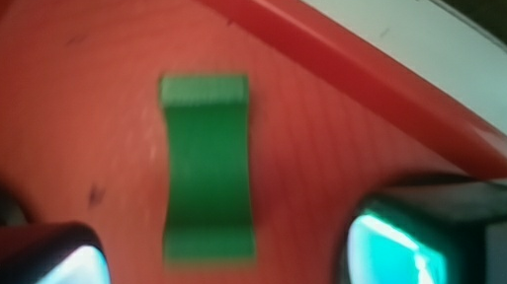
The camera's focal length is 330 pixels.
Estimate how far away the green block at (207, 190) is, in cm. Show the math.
True span ≈ 7.3 cm
Endpoints: (205, 74), (209, 264)
Span in pixels = √((209 − 205)² + (264 − 74)²) = 190 px
Depth = focal length × true span / span in pixels = 330 × 7.3 / 190 = 12.7 cm
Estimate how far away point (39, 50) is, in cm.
14.0
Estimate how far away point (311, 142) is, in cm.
13.9
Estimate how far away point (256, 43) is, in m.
0.14
